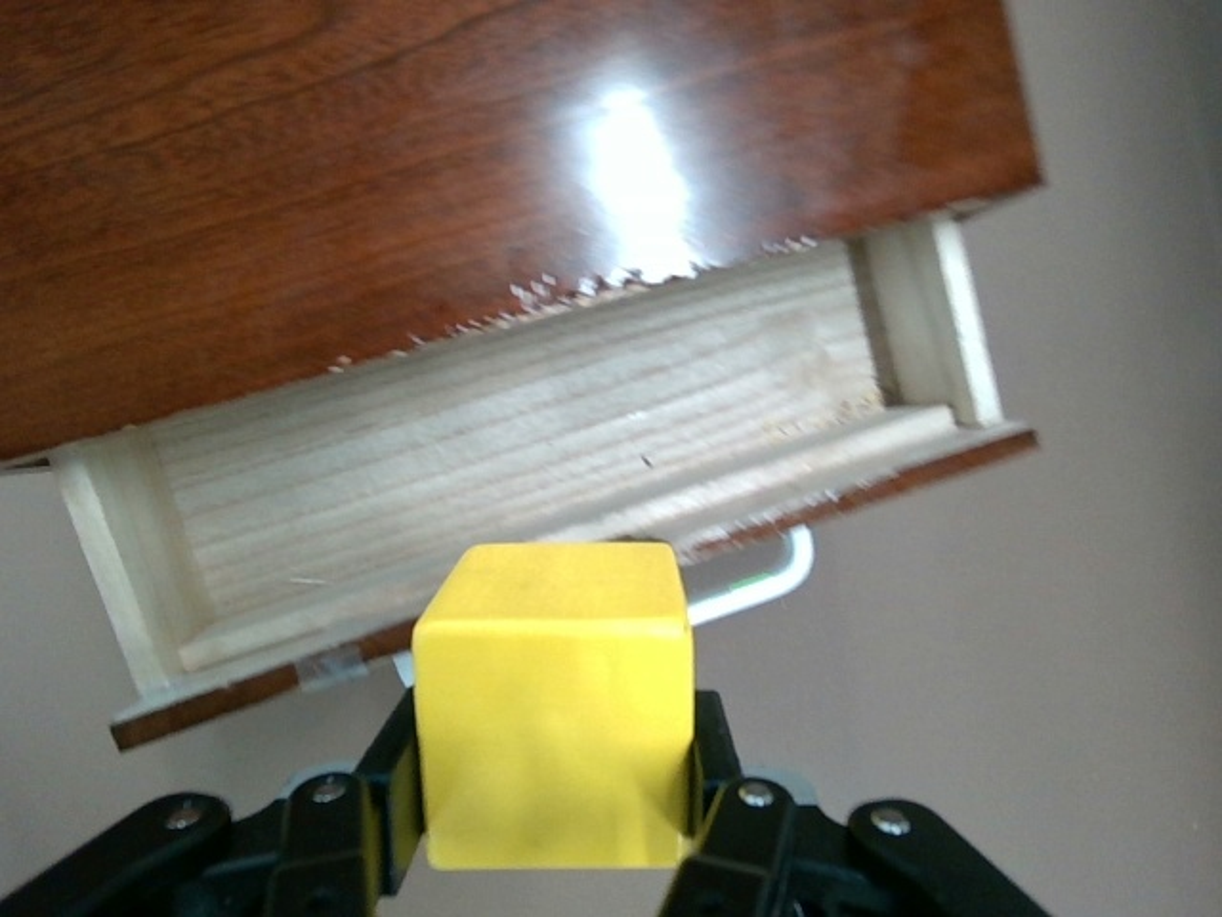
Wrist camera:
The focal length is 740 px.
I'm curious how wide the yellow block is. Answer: 50 millimetres
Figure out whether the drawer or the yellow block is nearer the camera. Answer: the yellow block
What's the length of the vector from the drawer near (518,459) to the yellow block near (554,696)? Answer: 182 millimetres
